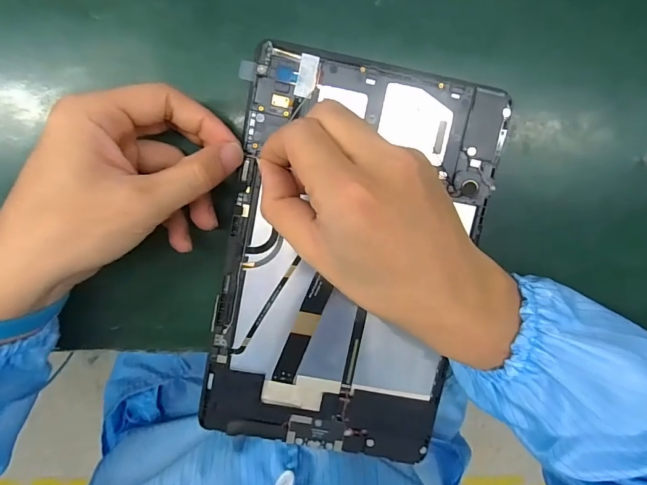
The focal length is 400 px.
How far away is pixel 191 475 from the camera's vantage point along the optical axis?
1.026 ft

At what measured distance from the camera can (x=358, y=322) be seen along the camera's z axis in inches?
10.05

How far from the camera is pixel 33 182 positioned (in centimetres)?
19.3

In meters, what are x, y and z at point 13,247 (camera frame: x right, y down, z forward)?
(-0.142, 0.002, 0.193)

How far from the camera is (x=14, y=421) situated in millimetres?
280

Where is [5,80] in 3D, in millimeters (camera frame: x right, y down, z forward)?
(-195, -100, 253)

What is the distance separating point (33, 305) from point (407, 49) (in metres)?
0.255

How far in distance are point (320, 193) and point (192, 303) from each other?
0.166m

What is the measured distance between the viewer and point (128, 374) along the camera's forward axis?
1.481 ft

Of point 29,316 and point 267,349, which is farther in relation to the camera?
point 267,349

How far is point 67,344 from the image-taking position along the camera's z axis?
275 mm

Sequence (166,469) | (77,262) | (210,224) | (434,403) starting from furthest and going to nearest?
(166,469) > (434,403) > (210,224) > (77,262)

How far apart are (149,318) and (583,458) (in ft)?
0.953

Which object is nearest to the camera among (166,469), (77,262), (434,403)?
(77,262)

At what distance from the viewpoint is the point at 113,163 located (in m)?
0.202

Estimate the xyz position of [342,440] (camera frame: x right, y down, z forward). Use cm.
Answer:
(1.3, 12.9, 26.8)

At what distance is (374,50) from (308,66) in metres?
0.052

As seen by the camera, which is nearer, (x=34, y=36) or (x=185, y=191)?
(x=185, y=191)

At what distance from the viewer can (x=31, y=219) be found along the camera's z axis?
0.193 m

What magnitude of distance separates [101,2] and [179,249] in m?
0.159

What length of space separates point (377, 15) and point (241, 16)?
0.277ft

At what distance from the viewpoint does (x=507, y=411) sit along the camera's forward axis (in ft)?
0.702
